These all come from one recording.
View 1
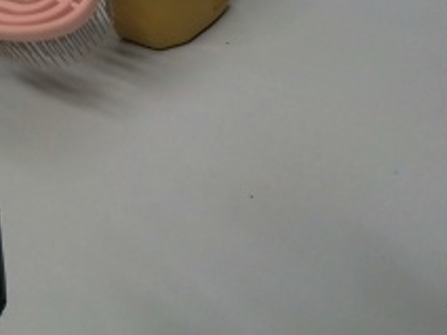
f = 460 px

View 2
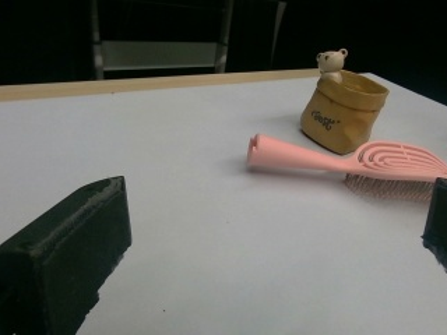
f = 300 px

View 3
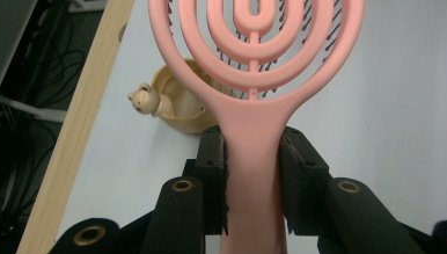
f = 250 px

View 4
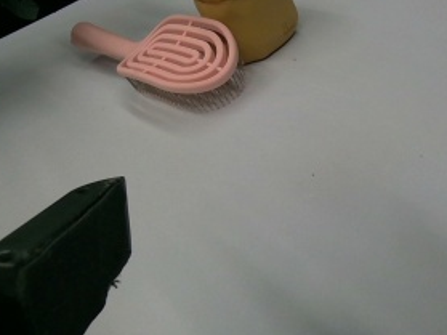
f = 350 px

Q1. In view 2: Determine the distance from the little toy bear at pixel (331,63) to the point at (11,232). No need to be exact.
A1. The estimated distance from the point at (11,232) to the little toy bear at pixel (331,63) is 12in.

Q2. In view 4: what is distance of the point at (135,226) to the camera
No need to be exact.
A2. Looking through the camera, the point at (135,226) is about 8in away.

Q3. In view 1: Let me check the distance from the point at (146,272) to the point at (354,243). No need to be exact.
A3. The 3D distance between the point at (146,272) and the point at (354,243) comes to 3in.

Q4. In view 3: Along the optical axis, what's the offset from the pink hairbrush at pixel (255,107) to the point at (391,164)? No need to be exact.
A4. Measured from the camera, the point at (391,164) sits behind the pink hairbrush at pixel (255,107) by 6in.

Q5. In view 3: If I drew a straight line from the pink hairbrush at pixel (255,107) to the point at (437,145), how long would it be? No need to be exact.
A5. The point at (437,145) lies at a distance from the pink hairbrush at pixel (255,107) of about 9in.

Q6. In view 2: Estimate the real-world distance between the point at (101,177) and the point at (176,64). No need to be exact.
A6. A straight line from the point at (101,177) to the point at (176,64) would be 69in long.

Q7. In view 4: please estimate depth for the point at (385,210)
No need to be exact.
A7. Seen from the camera, the point at (385,210) lies at a depth of 7in.

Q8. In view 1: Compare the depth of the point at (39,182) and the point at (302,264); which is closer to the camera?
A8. In the depth comparison of the point at (39,182) and the point at (302,264), the closer one is the point at (302,264).

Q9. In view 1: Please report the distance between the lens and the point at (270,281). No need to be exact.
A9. From where the picture was taken, the point at (270,281) is about 7in away.

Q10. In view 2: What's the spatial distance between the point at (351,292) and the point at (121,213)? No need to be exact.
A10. distance from the point at (351,292) to the point at (121,213) is roughly 7in

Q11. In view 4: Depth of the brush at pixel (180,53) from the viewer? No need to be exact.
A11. The brush at pixel (180,53) has a depth from the camera of 11in.

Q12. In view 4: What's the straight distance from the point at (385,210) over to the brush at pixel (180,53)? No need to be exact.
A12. Taking depth into account, the point at (385,210) and the brush at pixel (180,53) are 7in apart.

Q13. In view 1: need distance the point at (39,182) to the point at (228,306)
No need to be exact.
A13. The point at (228,306) lies at a distance from the point at (39,182) of about 5in.

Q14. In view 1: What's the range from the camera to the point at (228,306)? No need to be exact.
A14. The camera's distance to the point at (228,306) comes out to 7in.

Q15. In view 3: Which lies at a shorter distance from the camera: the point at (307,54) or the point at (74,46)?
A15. Of the point at (74,46) and the point at (307,54), the one nearer the lens is the point at (307,54).

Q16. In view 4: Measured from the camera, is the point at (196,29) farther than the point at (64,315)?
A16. yes

